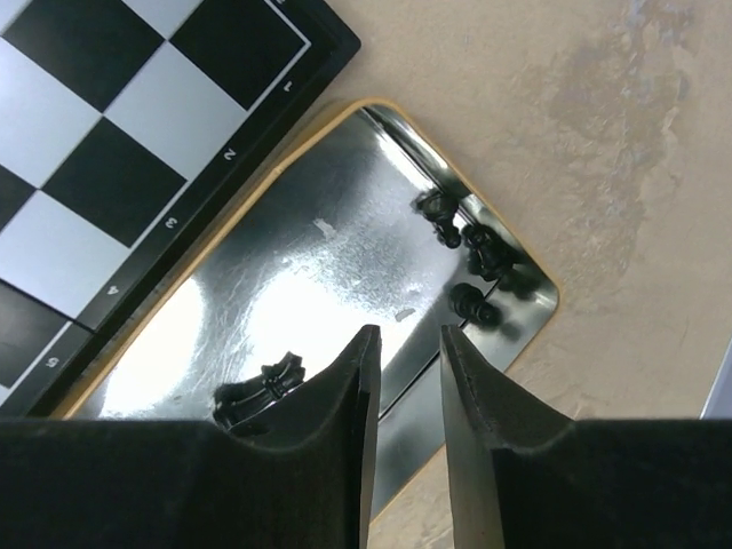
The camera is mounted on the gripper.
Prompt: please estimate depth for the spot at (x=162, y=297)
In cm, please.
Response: Roughly 19 cm.

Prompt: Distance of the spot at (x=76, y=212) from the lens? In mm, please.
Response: Around 173 mm.

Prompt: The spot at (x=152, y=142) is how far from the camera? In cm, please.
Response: The spot at (x=152, y=142) sits about 17 cm away.

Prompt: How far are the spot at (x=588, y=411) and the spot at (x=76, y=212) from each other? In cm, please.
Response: ~27 cm

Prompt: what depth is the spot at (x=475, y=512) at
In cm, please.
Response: Depth: 7 cm.

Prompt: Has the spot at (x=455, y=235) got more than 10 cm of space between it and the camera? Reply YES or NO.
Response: YES

